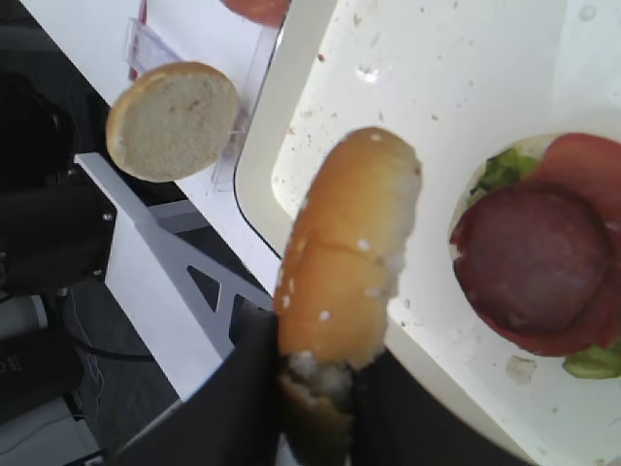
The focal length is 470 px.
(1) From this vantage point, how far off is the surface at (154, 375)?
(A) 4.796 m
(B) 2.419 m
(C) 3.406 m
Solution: B
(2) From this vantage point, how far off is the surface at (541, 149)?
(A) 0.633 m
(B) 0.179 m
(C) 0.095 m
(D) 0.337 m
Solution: B
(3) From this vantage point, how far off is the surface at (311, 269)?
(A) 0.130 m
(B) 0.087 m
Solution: B
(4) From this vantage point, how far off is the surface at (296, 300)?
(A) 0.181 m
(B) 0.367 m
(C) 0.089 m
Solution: C
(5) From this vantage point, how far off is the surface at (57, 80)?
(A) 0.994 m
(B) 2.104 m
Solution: B
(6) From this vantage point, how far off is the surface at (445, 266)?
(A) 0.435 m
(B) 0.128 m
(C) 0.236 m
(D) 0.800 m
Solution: C
